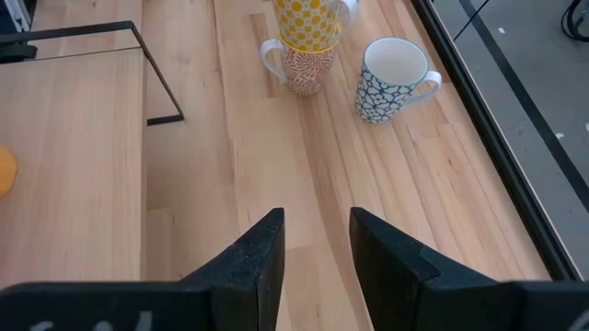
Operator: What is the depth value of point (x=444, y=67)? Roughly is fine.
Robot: around 53 cm
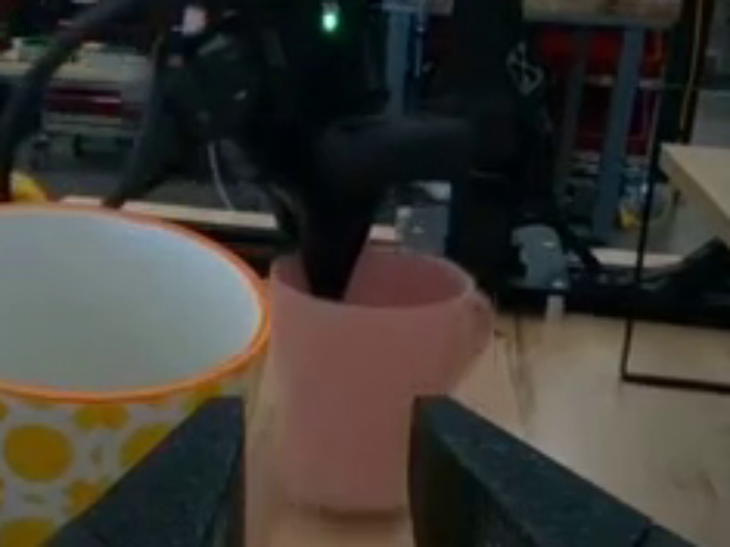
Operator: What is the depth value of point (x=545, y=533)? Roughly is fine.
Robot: around 8 cm
